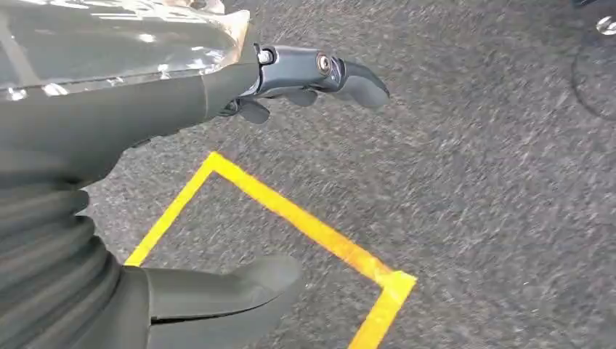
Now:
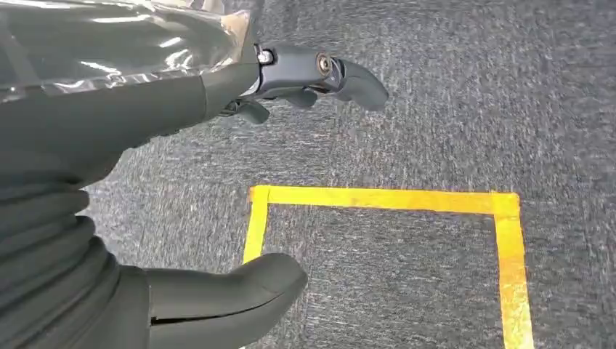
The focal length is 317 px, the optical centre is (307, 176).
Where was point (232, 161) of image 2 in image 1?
hidden
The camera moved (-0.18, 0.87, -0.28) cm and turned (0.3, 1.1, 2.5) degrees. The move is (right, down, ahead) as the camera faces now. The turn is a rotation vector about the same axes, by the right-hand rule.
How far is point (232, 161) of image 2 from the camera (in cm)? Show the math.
In image 1: hidden, so can't triangulate
Depth ≈ 60.4 cm
